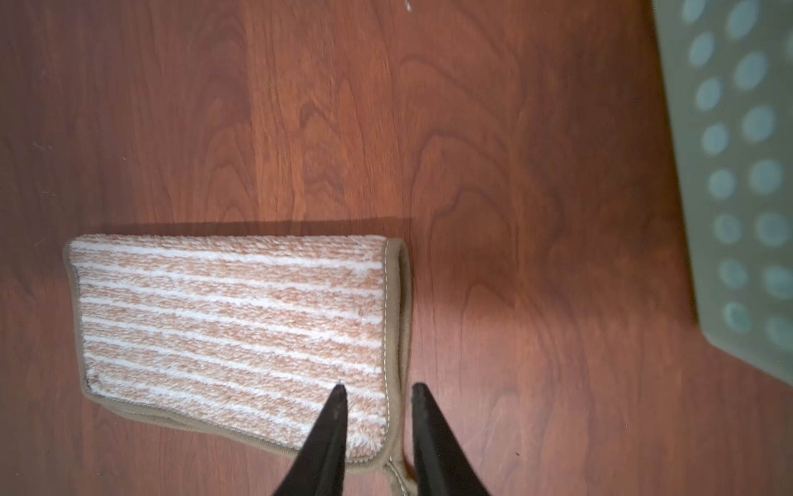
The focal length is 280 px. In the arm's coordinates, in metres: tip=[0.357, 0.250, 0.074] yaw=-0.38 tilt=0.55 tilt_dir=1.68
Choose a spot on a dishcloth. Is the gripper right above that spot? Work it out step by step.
Dishcloth: at (224, 329)
Where the gripper would land: (418, 347)
Offset right in the image ~ -0.127 m
Offset up in the image ~ 0.000 m
Image right, in the arm's axes = (cos(yaw), sin(yaw)) = (cos(-0.38), sin(-0.38)) = (0.929, -0.371)
Image up, in the arm's axes = (-sin(yaw), cos(yaw)) = (0.371, 0.929)
Move = offset right * image right + offset up * image up = -0.127 * (0.929, -0.371) + 0.000 * (0.371, 0.929) = (-0.118, 0.047) m
New position = tip + move = (0.357, 0.250) + (-0.118, 0.047) = (0.239, 0.297) m
Distance to move = sqrt((-0.118)**2 + 0.047**2) = 0.127 m
Lined up (within 0.02 m)? 0.127 >= 0.02, so no
